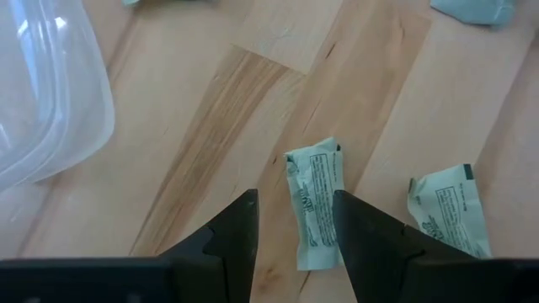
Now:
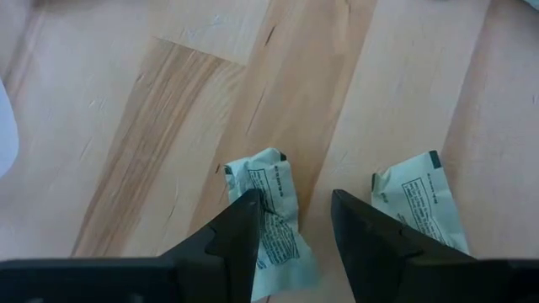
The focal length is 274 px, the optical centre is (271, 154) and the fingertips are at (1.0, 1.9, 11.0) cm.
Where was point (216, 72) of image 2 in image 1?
[281, 78]
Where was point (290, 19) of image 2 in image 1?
[350, 38]
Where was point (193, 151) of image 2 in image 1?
[255, 143]
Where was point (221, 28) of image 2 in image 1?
[289, 40]
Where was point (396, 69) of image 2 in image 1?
[440, 90]
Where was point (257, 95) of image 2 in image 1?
[315, 100]
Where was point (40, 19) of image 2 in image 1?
[138, 23]
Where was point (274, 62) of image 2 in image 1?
[332, 74]
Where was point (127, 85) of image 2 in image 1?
[204, 83]
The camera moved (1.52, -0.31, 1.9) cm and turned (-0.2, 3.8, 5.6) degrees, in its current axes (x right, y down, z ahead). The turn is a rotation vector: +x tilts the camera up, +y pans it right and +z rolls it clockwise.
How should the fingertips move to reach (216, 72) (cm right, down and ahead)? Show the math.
In image 1: (281, 78)
Lens distortion: small
With the camera's turn undone = (281, 78) rotated by (0.2, -3.8, -5.6) degrees = (255, 77)
Disparity in x = 255 − 216 = 39 px
Pixels from centre = 255 − 271 = -16 px
Depth = (focal length × move right − pixels from centre × move ahead) ÷ disparity = (274 × 1.52 − (-16) × 1.9) ÷ 39 = (416.48 − (-30.4)) ÷ 39 = 446.88 ÷ 39 = 11.5 cm
Right of the camera = (x − centre x) × depth ÷ focal length = (216 − 271) × 11.5 ÷ 274 = -2.3 cm
Down from the camera = (y − centre y) × depth ÷ focal length = (72 − 154) × 11.5 ÷ 274 = -3.4 cm
Offset = (right, down, depth) − fingertips = (-2.3, -3.4, 11.5) − (1.0, 1.9, 11.0) = (-3.3, -5.3, 0.5) cm
Between the fingers? no
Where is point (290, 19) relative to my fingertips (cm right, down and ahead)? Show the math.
In image 1: (350, 38)
Lens distortion: small
With the camera's turn undone = (350, 38) rotated by (0.2, -3.8, -5.6) degrees = (319, 32)
Disparity in x = 319 − 290 = 29 px
Pixels from centre = 319 − 271 = 48 px
Depth = (focal length × move right − pixels from centre × move ahead) ÷ disparity = (274 × 1.52 − 48 × 1.9) ÷ 29 = (416.48 − 91.2) ÷ 29 = 325.28 ÷ 29 = 11.2 cm
Right of the camera = (x − centre x) × depth ÷ focal length = (290 − 271) × 11.2 ÷ 274 = 0.8 cm
Down from the camera = (y − centre y) × depth ÷ focal length = (19 − 154) × 11.2 ÷ 274 = -5.5 cm
Offset = (right, down, depth) − fingertips = (0.8, -5.5, 11.2) − (1.0, 1.9, 11.0) = (-0.2, -7.4, 0.2) cm
Between the fingers? no
